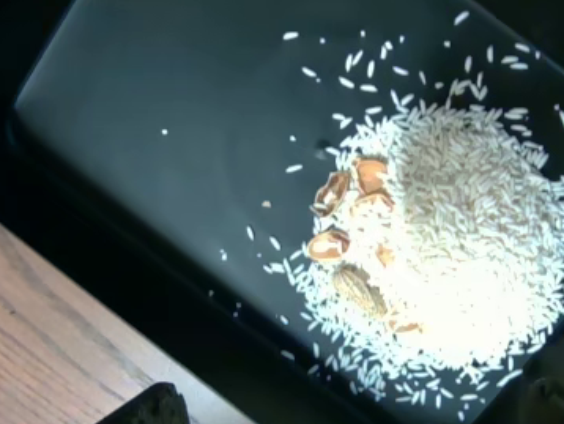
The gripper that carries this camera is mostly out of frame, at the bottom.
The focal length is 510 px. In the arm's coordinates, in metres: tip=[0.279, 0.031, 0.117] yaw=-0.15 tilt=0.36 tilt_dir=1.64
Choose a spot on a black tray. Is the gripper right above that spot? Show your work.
Black tray: at (167, 59)
Where the gripper would land: (369, 278)
Error right in the picture: about -0.088 m
Error up in the picture: about 0.092 m
Picture right, in the arm's axes = (cos(yaw), sin(yaw)) = (cos(-0.15), sin(-0.15)) = (0.989, -0.149)
Picture up, in the arm's axes = (-sin(yaw), cos(yaw)) = (0.149, 0.989)
Move = error right * picture right + error up * picture up = -0.088 * (0.989, -0.149) + 0.092 * (0.149, 0.989) = (-0.073, 0.104) m
New position = tip + move = (0.279, 0.031) + (-0.073, 0.104) = (0.206, 0.135) m
Length of the move = sqrt((-0.073)^2 + 0.104^2) = 0.127 m
Lined up (within 0.02 m)? 0.127 >= 0.02, so no
